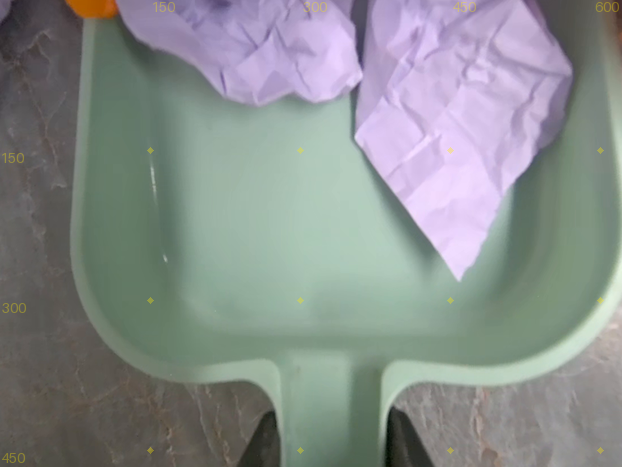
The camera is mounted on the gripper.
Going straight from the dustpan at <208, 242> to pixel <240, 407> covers 5.4 centimeters.
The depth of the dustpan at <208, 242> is 12.9 centimeters.
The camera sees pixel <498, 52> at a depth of 9.7 centimeters.
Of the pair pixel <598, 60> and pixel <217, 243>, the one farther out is pixel <217, 243>.
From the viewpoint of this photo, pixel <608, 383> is 11.4 centimeters away.
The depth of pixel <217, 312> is 13.0 centimeters.
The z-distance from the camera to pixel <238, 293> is 12.9 centimeters.
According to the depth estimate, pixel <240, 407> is 13.7 centimeters from the camera.
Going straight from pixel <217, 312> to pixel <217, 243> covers 2.1 centimeters.
